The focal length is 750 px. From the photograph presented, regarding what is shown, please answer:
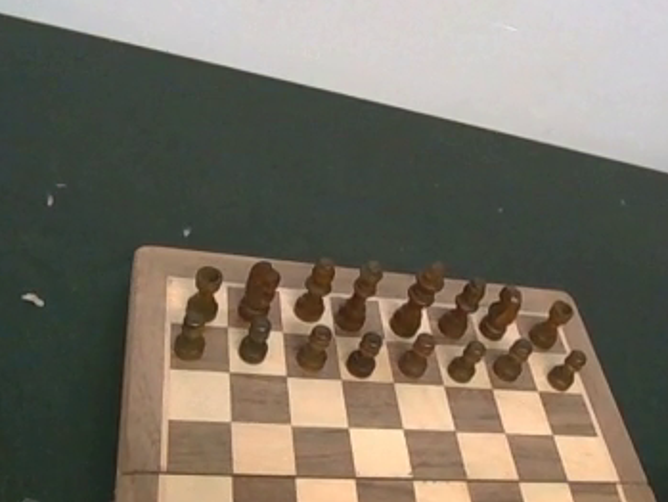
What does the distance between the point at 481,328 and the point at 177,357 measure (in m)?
0.18

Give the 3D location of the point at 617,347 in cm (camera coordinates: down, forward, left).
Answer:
(6.8, 51.8, -19.9)

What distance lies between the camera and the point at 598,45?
2.111 ft

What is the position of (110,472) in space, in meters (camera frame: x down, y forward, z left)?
(0.108, 0.359, 0.109)

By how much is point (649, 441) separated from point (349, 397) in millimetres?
210

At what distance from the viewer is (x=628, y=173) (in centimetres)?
68.3

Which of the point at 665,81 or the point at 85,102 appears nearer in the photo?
the point at 85,102

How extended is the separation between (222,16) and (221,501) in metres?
0.42

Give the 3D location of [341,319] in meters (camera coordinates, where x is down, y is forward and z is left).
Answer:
(0.039, 0.427, -0.004)

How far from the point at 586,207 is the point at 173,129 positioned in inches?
13.39

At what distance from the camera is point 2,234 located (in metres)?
0.44

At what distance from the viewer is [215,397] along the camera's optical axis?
0.38 m

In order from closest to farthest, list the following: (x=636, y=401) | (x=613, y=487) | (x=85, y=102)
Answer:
(x=613, y=487) < (x=636, y=401) < (x=85, y=102)

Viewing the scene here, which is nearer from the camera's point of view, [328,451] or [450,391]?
[328,451]

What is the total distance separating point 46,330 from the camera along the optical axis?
40.6cm

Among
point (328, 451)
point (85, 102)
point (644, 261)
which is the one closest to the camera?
point (328, 451)

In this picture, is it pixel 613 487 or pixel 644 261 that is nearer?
pixel 613 487

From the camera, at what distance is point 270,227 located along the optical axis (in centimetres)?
50.7

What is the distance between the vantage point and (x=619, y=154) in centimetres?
72.9

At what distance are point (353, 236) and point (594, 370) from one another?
0.598 ft

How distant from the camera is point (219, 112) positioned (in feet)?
1.90

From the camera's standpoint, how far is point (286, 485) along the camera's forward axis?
352mm

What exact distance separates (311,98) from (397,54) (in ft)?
0.29
